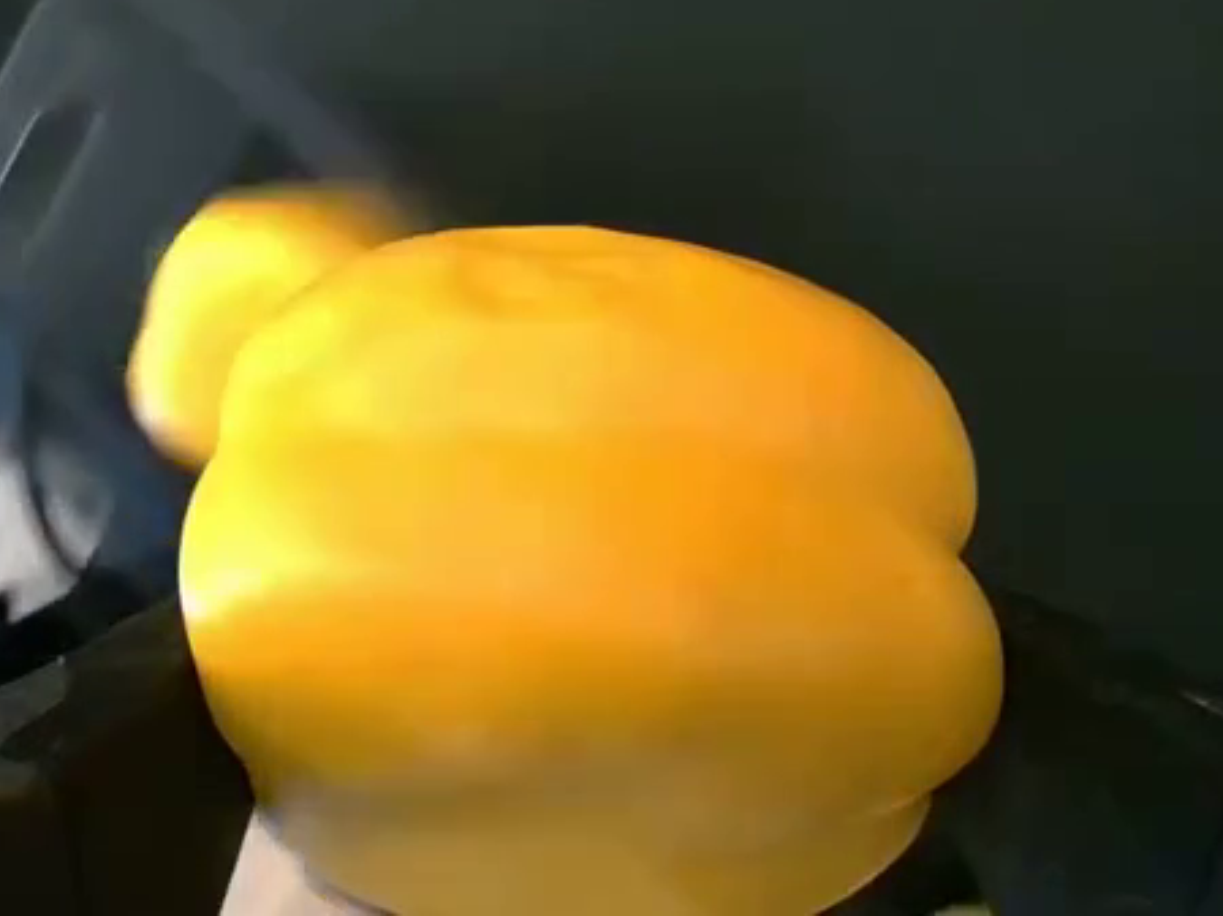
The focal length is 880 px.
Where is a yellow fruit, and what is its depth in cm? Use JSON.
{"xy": [593, 626], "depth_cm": 6.5}
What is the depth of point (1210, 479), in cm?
21.8
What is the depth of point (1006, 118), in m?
0.21
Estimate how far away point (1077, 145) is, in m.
0.21
